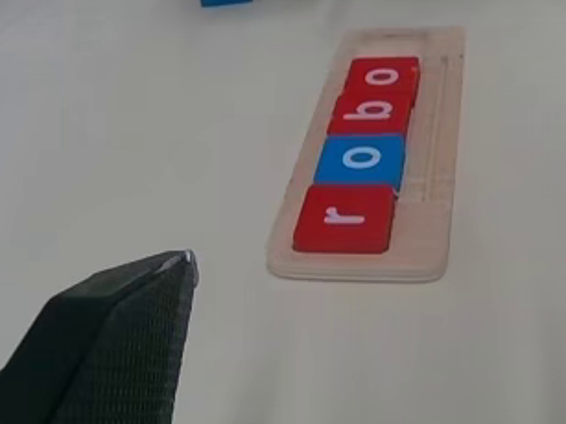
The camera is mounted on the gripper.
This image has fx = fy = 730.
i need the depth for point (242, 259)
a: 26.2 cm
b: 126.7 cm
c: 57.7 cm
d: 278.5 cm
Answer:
a: 26.2 cm
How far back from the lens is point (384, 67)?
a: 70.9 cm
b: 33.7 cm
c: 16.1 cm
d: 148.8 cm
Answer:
b: 33.7 cm
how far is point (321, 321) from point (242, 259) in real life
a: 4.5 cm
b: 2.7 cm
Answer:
a: 4.5 cm
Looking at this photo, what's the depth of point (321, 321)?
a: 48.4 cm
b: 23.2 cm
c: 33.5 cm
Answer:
b: 23.2 cm
